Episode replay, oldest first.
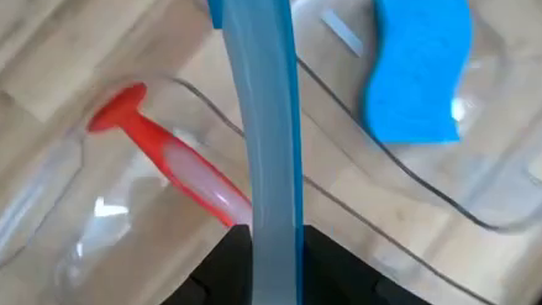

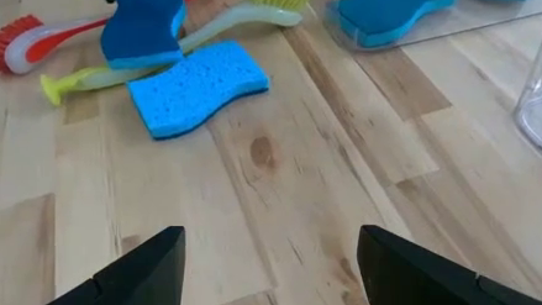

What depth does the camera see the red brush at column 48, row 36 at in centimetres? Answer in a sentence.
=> In this image, the depth of the red brush at column 48, row 36 is roughly 37.3 centimeters.
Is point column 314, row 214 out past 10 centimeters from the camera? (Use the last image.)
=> yes
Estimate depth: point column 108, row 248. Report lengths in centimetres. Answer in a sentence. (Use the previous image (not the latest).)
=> The estimated depth of point column 108, row 248 from the camera is 26.2 centimeters.
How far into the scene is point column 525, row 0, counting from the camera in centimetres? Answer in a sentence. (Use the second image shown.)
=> The distance between the lens and point column 525, row 0 is 40.6 centimeters.
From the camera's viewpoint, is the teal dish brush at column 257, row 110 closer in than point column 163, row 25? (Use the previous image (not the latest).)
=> yes
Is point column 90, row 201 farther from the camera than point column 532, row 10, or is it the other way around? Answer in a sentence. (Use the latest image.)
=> Of point column 90, row 201 and point column 532, row 10, the one farther from the camera is point column 532, row 10.
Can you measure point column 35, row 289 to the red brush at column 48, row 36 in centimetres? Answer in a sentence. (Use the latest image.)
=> distance from point column 35, row 289 to the red brush at column 48, row 36 is roughly 25.1 centimeters
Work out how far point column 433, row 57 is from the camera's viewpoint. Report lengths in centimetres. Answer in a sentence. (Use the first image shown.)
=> Point column 433, row 57 sits 28.7 centimeters from the camera.
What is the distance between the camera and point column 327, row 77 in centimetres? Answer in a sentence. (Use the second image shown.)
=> Measured from the camera, point column 327, row 77 is 35.0 centimeters away.
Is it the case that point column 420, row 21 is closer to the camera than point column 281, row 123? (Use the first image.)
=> no
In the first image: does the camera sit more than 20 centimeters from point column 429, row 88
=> yes
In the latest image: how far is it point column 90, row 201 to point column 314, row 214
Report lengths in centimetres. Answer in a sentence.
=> The estimated distance from point column 314, row 214 to point column 90, row 201 is 15.7 centimeters.
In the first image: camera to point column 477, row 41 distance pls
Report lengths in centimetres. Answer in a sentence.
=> Point column 477, row 41 sits 31.7 centimeters from the camera.
